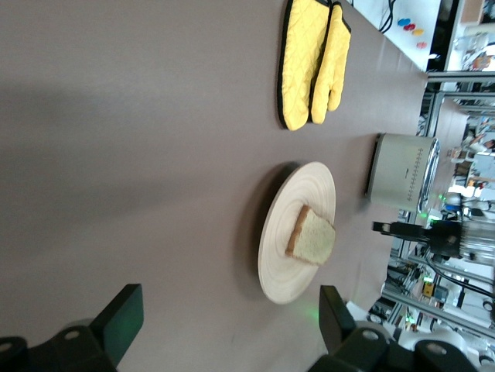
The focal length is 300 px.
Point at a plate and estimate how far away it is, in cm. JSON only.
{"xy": [286, 277], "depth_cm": 66.8}
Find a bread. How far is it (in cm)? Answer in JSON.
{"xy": [312, 242], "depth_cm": 68.5}
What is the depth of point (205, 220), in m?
0.454
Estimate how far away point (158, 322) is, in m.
0.421
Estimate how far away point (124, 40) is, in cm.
30.5
